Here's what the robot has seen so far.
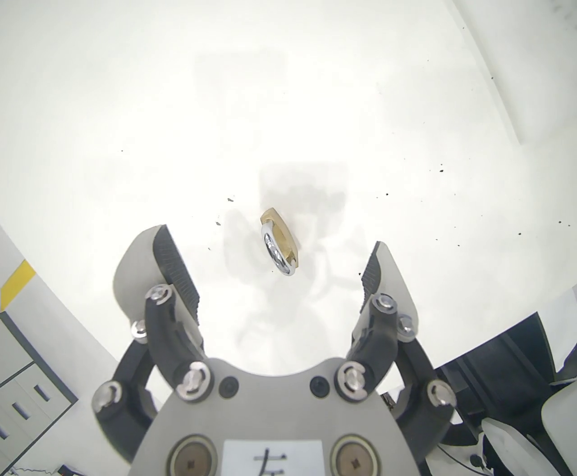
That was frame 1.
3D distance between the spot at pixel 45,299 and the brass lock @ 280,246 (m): 1.73
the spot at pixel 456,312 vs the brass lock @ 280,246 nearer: brass lock @ 280,246
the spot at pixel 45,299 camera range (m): 1.16
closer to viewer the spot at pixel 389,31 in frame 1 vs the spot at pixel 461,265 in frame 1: spot at pixel 389,31 in frame 1
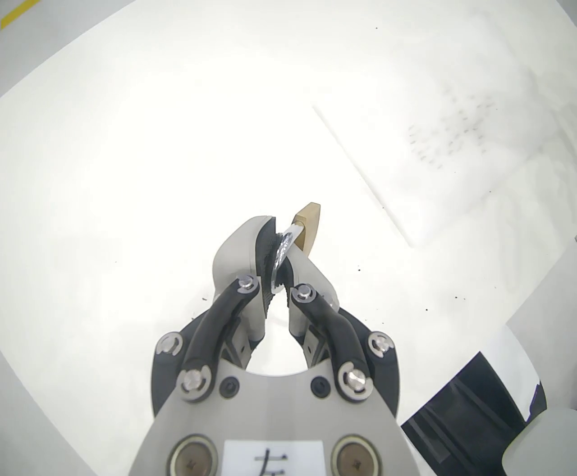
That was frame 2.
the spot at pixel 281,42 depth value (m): 0.24
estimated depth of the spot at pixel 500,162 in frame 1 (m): 0.16
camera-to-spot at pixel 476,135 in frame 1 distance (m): 0.15
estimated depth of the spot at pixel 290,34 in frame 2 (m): 0.24
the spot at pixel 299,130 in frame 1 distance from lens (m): 0.16
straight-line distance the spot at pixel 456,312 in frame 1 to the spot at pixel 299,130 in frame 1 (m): 0.22
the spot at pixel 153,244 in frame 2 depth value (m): 0.22
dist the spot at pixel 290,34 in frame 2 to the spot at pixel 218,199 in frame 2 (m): 0.21
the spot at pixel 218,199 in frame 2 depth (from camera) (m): 0.23
